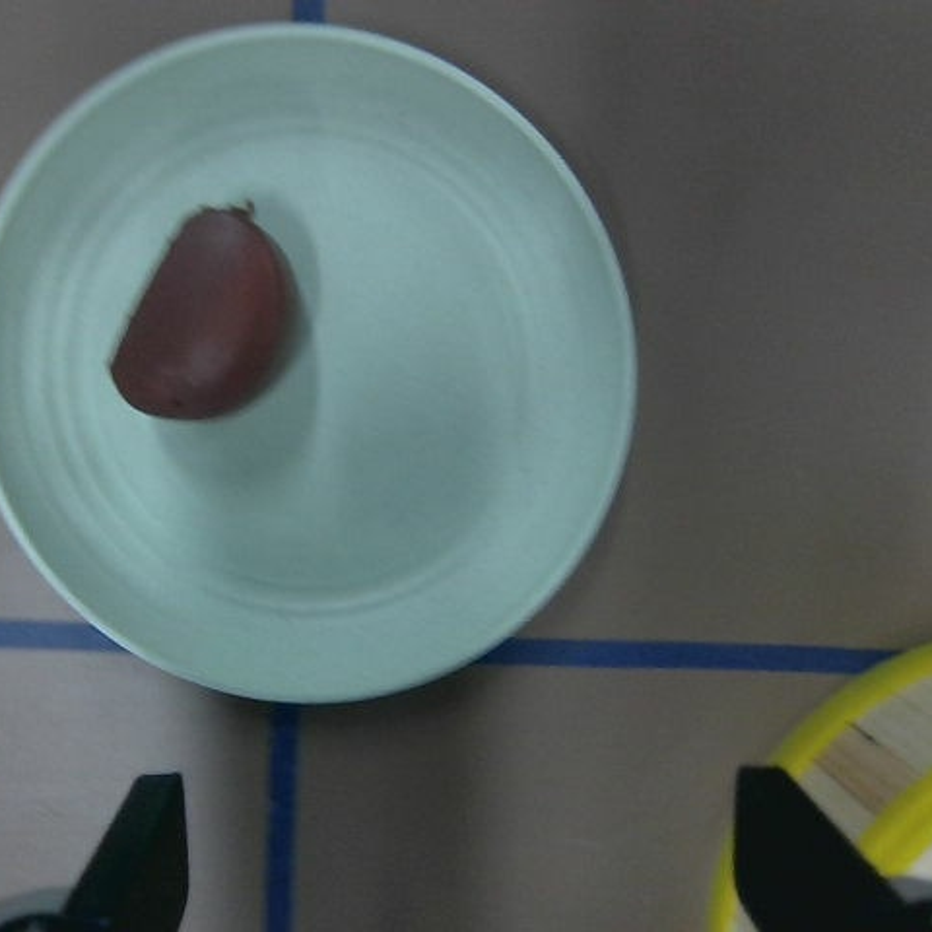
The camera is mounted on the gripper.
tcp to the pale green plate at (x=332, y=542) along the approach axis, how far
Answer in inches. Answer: Roughly 5.7 inches.
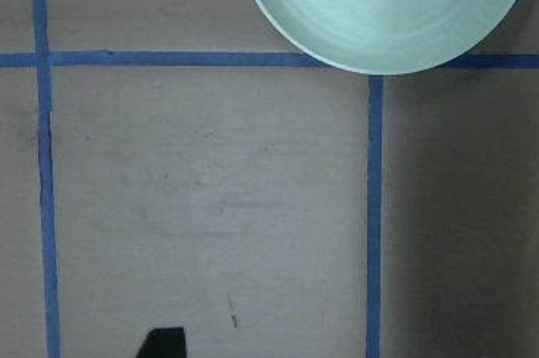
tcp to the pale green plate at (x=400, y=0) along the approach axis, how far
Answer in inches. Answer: Roughly 12.7 inches.
